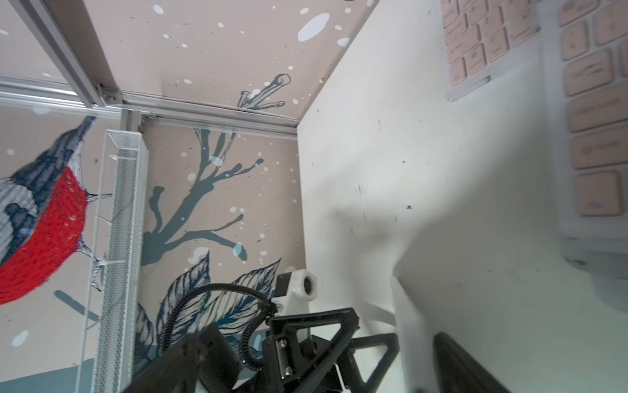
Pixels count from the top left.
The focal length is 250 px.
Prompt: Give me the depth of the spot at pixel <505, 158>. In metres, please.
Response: About 0.187 metres.

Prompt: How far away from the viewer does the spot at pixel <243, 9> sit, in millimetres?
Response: About 389 millimetres.

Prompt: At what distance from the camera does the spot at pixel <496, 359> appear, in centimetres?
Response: Approximately 18.8 centimetres.

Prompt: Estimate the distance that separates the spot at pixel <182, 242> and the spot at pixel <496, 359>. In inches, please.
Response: I'd say 21.7 inches.

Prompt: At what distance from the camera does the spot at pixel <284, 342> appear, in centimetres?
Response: 21.7 centimetres.

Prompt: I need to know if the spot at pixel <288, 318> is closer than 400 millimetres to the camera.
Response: Yep.

